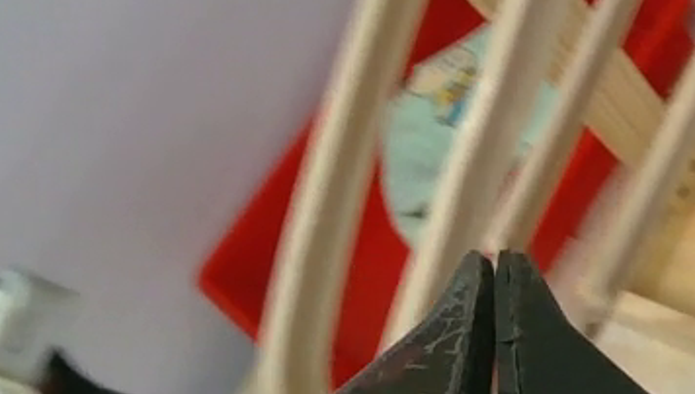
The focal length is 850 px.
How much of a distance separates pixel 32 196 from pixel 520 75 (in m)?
0.607

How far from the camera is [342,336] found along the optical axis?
779mm

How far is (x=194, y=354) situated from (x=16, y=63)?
1.070 feet

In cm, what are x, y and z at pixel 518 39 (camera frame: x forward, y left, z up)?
(18.1, -3.7, 3.4)

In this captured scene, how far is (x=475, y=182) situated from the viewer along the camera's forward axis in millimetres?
187

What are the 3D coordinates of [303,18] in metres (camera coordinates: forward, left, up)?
(0.813, 0.038, 0.169)

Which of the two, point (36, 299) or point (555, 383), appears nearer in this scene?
point (555, 383)

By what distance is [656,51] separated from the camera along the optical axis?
2.038 feet

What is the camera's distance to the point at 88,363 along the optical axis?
2.630 feet

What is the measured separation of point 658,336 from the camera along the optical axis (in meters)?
0.567

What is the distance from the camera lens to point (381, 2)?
0.161 metres

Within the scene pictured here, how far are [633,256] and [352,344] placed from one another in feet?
0.926

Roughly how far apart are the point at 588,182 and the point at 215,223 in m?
0.359

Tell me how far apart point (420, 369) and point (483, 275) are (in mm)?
37

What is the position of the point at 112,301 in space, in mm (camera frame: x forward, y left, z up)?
(794, 197, -89)

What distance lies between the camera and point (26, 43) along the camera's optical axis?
0.680 metres

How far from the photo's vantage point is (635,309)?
0.556m

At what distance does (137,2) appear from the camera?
0.717 metres

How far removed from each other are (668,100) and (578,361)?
23.76 inches
